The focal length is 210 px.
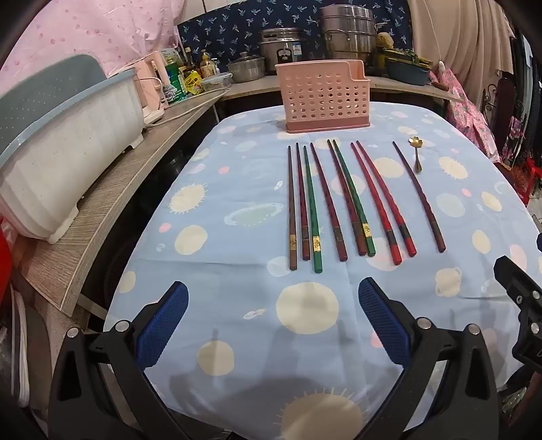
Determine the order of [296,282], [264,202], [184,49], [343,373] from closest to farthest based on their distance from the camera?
1. [343,373]
2. [296,282]
3. [264,202]
4. [184,49]

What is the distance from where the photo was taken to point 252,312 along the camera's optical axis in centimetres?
17.6

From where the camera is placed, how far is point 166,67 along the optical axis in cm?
62.6

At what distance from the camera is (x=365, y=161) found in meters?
0.30

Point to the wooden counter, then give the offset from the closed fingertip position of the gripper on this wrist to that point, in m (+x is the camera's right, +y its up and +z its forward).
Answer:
[112,210], offset (-0.218, 0.047, 0.094)

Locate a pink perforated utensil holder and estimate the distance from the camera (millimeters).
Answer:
[325, 96], 347 millimeters

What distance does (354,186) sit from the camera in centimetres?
26.1

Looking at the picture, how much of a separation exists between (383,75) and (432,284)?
102.2 centimetres

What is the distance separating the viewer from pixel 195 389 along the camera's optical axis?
0.413 ft

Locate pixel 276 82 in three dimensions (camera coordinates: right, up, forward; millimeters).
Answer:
(18, 557, 716)

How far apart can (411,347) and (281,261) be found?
16.0cm

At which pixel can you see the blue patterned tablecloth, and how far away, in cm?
[237, 305], 18.2 cm

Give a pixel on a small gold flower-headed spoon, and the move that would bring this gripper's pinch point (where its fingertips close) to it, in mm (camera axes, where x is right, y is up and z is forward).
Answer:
[416,154], offset (256, 150, 162)

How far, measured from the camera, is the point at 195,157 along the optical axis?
0.42 m

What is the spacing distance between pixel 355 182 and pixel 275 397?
10.54 inches

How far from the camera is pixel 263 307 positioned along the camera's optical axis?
177 millimetres

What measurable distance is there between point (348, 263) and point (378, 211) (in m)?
0.08

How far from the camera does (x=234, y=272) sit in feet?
0.68

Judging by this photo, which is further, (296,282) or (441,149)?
(441,149)

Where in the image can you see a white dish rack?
(68, 142)

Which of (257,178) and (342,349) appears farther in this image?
(257,178)

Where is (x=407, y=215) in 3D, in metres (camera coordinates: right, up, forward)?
(0.164, 0.005, 0.215)
